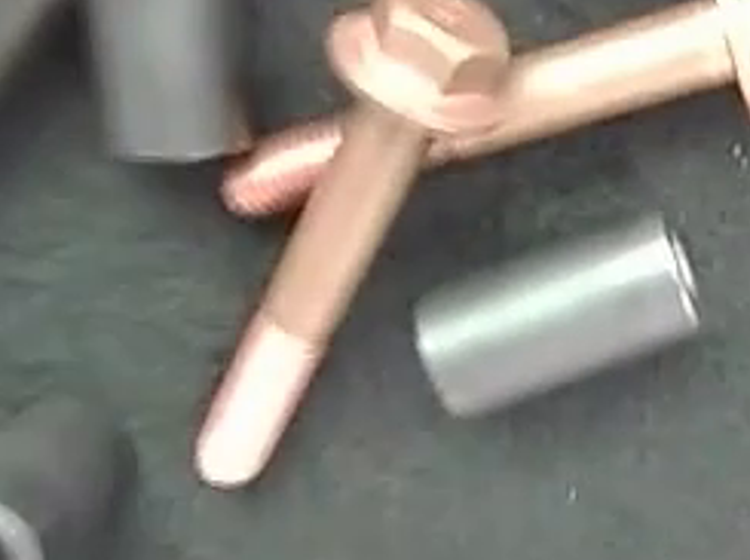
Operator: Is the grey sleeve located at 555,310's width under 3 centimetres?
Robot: yes
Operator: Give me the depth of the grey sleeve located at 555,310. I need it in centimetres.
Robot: approximately 18.5 centimetres
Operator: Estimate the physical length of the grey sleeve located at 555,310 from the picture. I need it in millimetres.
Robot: approximately 39 millimetres
